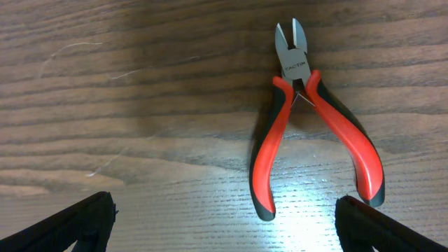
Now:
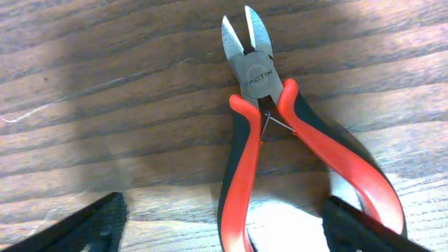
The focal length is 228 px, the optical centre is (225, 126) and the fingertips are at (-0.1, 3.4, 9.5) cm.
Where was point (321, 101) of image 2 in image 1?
[335, 89]
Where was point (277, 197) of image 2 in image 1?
[294, 156]
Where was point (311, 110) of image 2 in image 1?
[328, 93]
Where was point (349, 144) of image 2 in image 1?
[351, 121]
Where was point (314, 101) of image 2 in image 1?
[331, 88]
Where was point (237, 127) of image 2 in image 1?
[275, 100]
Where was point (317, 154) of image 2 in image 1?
[329, 125]
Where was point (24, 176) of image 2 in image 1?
[111, 119]
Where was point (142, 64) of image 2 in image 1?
[214, 48]
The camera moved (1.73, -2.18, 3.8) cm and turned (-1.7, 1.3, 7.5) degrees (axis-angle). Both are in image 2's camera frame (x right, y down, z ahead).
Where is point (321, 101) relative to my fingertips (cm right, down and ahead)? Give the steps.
Match in image 1: (335, 89)
Lens distortion: small
Without the rotation = (335, 89) rotated by (1.7, -1.3, -7.5) degrees = (323, 69)
Parallax in y = 69 - 101 = -32 px
Pixels from centre = 69 - 126 = -57 px
Depth = (focal length * move down - pixels from centre * move ahead) / parallax = (228 * (-2.18) - (-57) * 3.8) / (-32) = (-497.04 - (-216.6)) / (-32) = -280.44 / (-32) = 8.8 cm
Right of the camera = (x - centre x) * depth / focal length = (321 - 225) * 8.8 / 228 = 3.7 cm
Down from the camera = (y - centre y) * depth / focal length = (101 - 126) * 8.8 / 228 = -1.0 cm
From the fingertips = (right, down, depth) - fingertips = (3.7, -1.0, 8.8) - (-0.1, 3.4, 9.5) = (3.8, -4.4, -0.7) cm
If I closed now, would that point be between the fingertips? no
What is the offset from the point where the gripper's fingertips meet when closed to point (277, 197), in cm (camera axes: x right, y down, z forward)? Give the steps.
Match in image 1: (294, 156)
Lens distortion: small
Without the rotation = (294, 156) rotated by (1.7, -1.3, -7.5) degrees = (291, 140)
Parallax in y = 140 - 197 = -57 px
Pixels from centre = 140 - 126 = 14 px
Depth = (focal length * move down - pixels from centre * move ahead) / parallax = (228 * (-2.18) - 14 * 3.8) / (-57) = (-497.04 - 53.2) / (-57) = -550.24 / (-57) = 9.7 cm
Right of the camera = (x - centre x) * depth / focal length = (277 - 225) * 9.7 / 228 = 2.2 cm
Down from the camera = (y - centre y) * depth / focal length = (197 - 126) * 9.7 / 228 = 3.0 cm
From the fingertips = (right, down, depth) - fingertips = (2.2, 3.0, 9.7) - (-0.1, 3.4, 9.5) = (2.3, -0.4, 0.2) cm
If I closed now, would that point be between the fingertips? maybe
